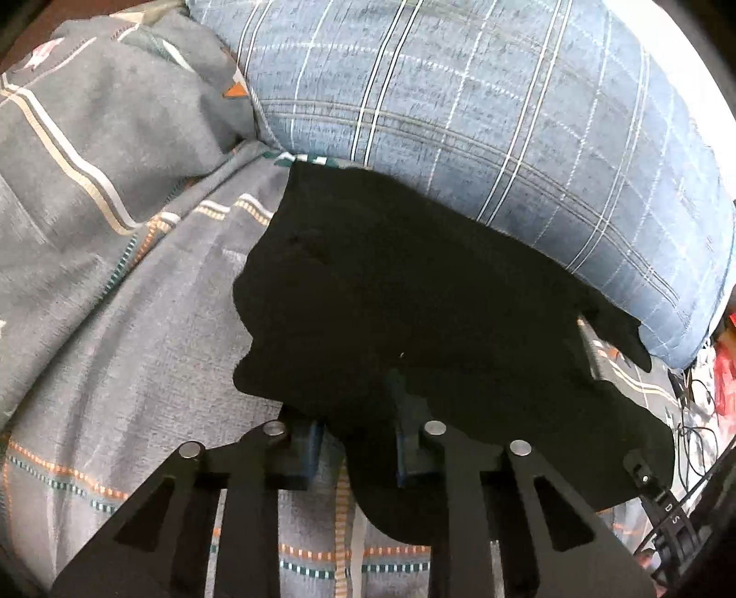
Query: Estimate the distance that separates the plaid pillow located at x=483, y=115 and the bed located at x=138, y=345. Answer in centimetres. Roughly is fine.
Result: roughly 34 centimetres
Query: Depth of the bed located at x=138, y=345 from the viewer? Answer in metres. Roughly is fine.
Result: roughly 0.11 metres
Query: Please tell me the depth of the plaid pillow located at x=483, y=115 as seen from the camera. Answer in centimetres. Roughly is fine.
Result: roughly 22 centimetres
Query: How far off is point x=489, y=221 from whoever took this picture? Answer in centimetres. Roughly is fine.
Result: roughly 29 centimetres
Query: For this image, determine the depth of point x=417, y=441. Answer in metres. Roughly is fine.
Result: roughly 0.08 metres
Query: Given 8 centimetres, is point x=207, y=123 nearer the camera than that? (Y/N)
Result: N
